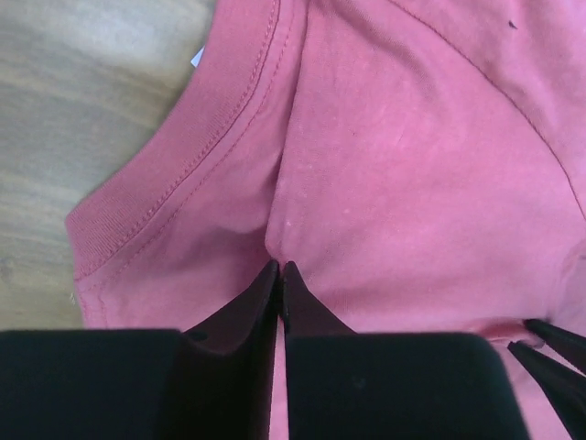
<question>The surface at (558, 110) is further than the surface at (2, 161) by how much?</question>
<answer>5.0 cm</answer>
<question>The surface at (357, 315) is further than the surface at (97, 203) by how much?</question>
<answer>4.3 cm</answer>
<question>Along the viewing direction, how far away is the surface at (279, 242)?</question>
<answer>16.0 cm</answer>
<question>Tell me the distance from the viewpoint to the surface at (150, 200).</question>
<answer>14.2 cm</answer>
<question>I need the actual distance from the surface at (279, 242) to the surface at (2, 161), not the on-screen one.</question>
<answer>10.9 cm</answer>
